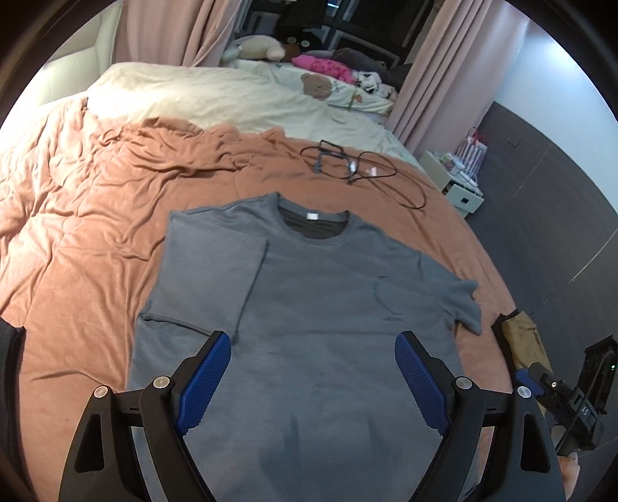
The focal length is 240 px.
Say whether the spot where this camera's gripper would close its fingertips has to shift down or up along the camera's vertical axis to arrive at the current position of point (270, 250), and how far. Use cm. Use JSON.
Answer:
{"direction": "up", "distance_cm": 6.4}

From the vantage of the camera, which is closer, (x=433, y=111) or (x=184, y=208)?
(x=184, y=208)

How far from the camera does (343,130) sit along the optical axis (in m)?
0.922

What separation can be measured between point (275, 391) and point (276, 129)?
2.320 ft

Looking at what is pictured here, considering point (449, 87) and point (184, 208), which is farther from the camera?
point (449, 87)

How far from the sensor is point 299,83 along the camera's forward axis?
3.608ft

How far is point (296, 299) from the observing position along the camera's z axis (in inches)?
14.54

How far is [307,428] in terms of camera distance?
24.5 centimetres

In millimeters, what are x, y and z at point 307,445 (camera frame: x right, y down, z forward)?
(-4, 218, 231)

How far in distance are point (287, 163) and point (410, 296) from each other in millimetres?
429

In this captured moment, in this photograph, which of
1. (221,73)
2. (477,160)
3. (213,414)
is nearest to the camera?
(213,414)

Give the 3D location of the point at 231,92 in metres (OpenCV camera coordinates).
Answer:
(-0.292, -0.642, 0.664)

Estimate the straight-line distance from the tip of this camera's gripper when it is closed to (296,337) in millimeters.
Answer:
208

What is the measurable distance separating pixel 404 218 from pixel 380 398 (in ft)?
1.557

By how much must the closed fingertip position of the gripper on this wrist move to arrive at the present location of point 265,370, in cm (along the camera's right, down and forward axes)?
(-5.8, 9.9, 15.2)

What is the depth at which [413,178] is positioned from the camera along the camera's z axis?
77.4cm

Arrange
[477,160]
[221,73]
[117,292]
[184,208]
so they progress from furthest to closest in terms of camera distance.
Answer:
[477,160], [221,73], [184,208], [117,292]

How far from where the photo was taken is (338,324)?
1.190ft

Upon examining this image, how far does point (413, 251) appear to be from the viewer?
1.788 feet

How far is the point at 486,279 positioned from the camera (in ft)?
1.975

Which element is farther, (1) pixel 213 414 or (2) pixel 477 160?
(2) pixel 477 160

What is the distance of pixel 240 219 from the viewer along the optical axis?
43.7cm

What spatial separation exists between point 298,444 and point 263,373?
0.340ft

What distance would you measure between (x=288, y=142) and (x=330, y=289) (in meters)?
0.475

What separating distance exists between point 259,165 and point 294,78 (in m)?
1.023

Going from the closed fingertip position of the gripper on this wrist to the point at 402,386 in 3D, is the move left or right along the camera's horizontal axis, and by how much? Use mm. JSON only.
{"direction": "right", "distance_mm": 142}

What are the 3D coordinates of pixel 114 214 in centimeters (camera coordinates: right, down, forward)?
(-39.3, -10.5, 34.6)
